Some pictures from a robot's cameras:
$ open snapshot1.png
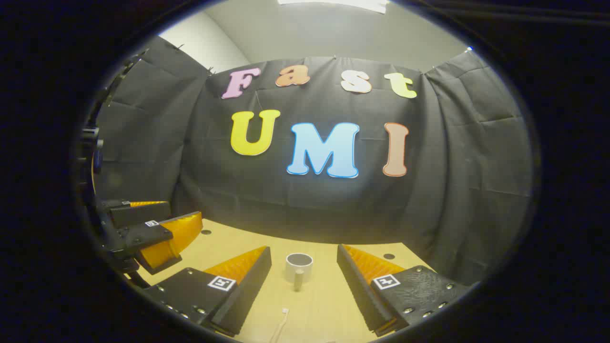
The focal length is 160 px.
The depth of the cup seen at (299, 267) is 34cm.
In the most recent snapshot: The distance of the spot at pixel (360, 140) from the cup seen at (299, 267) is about 66cm.
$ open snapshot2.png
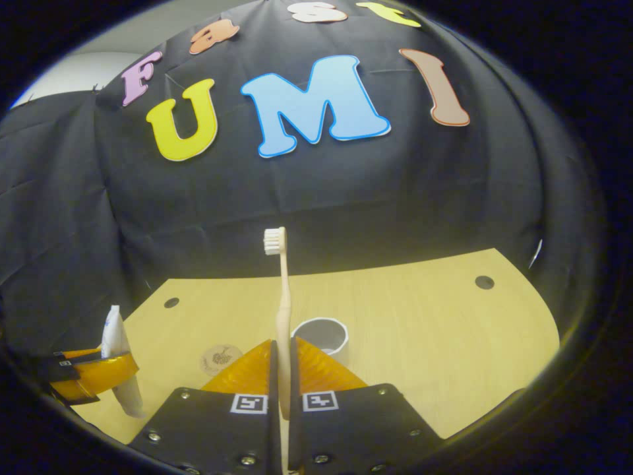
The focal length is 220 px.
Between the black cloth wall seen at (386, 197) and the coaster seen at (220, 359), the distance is 55cm.
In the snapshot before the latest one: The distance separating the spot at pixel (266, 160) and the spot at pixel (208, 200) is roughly 49cm.
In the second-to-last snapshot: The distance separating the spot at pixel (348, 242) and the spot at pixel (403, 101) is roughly 96cm.
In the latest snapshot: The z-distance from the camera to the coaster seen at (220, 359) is 31cm.
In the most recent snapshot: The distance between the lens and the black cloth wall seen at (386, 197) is 51cm.
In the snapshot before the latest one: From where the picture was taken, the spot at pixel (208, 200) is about 82cm away.
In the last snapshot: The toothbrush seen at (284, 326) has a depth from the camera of 14cm.
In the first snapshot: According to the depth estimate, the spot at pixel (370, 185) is 69cm from the camera.
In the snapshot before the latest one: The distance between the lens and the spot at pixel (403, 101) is 66cm.
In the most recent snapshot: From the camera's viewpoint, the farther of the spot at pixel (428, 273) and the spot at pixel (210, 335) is the spot at pixel (428, 273).
